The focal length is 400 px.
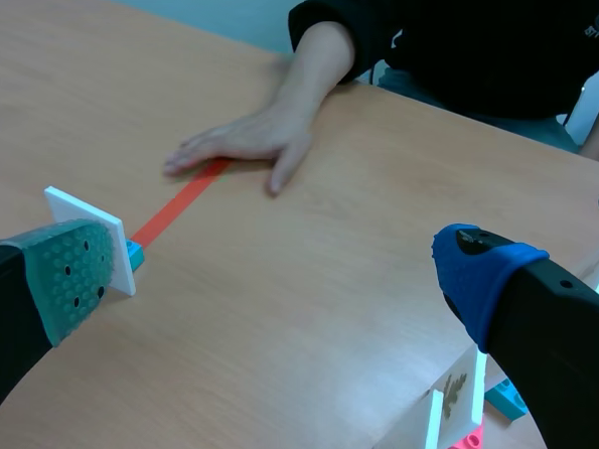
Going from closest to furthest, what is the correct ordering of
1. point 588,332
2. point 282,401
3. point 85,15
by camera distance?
1. point 588,332
2. point 282,401
3. point 85,15

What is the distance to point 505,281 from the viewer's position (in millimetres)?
84

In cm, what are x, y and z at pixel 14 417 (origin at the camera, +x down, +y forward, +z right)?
(13.5, 27.6, -19.9)

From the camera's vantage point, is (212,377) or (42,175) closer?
(212,377)

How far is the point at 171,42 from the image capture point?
0.653m

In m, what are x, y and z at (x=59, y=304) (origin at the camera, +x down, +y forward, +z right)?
(0.019, 0.094, -0.057)

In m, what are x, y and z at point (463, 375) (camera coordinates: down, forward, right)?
(0.096, 0.247, 0.105)

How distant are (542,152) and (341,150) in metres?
0.286

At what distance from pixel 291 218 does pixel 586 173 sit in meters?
0.409

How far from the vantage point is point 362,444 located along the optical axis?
282 mm

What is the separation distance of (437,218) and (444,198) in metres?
0.037

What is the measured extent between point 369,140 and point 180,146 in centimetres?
24.2

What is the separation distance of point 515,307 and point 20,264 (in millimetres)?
105

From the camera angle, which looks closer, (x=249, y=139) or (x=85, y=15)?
(x=249, y=139)

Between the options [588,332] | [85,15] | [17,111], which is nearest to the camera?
[588,332]

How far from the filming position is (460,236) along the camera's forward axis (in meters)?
0.100

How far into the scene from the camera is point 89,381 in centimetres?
29.6

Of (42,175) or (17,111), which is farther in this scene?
(17,111)

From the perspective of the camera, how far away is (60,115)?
50.3 cm

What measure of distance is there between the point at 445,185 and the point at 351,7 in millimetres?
282

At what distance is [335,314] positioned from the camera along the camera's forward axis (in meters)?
0.350

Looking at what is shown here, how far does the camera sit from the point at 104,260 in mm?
109

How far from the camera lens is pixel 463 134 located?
1.803 ft
